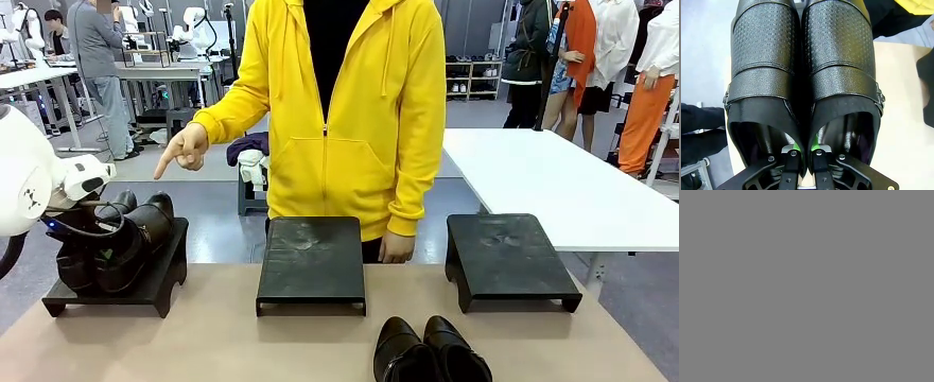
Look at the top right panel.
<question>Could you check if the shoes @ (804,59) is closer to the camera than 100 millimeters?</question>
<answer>no</answer>
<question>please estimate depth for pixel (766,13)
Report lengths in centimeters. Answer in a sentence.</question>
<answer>Pixel (766,13) lies at roughly 11.4 centimeters from the camera.</answer>
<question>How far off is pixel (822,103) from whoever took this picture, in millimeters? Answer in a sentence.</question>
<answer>Looking through the camera, pixel (822,103) is about 105 millimeters away.</answer>
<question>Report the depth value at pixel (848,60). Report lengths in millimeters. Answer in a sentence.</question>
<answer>Pixel (848,60) lies at roughly 110 millimeters from the camera.</answer>
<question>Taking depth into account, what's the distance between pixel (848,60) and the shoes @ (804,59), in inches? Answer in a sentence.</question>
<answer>Pixel (848,60) and the shoes @ (804,59) sit about 1.7 inches from each other.</answer>
